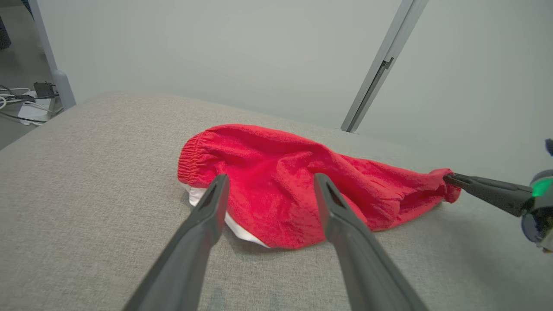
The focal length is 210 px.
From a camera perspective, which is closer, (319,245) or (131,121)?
(319,245)

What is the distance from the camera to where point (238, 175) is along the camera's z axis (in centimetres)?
22.1

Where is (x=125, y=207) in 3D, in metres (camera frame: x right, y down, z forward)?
(-0.148, 0.042, 0.205)

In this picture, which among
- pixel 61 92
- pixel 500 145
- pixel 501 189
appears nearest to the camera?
pixel 501 189

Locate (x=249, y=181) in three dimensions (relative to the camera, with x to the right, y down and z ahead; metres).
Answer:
(-0.027, 0.017, 0.219)

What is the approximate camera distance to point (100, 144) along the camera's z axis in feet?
0.87

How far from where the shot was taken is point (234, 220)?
191mm

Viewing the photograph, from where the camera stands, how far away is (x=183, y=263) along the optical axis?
63 mm

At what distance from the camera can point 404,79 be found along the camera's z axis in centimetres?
66.3

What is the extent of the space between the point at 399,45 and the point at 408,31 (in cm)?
3.8

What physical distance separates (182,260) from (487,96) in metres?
0.99

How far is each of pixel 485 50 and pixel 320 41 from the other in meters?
0.50

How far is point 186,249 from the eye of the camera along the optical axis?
2.63 inches

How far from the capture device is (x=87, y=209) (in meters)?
0.20

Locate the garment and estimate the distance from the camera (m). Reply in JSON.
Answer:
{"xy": [293, 181], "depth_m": 0.215}

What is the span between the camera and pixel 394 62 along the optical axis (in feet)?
2.08

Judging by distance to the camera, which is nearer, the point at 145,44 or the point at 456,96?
the point at 145,44

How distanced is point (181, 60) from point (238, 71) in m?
0.17
